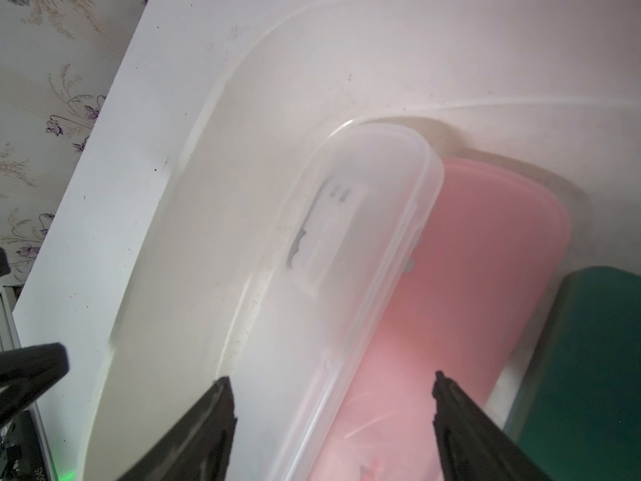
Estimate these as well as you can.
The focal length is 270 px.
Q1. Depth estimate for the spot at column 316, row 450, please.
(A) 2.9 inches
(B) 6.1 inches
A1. B

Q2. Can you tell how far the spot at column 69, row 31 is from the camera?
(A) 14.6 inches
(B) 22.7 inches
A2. A

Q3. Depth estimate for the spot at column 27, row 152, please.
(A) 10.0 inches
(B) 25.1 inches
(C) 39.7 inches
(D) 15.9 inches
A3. D

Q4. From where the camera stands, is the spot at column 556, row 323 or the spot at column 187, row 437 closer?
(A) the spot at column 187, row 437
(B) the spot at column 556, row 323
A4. A

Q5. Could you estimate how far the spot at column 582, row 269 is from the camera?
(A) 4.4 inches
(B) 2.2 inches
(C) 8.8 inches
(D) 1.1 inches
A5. A

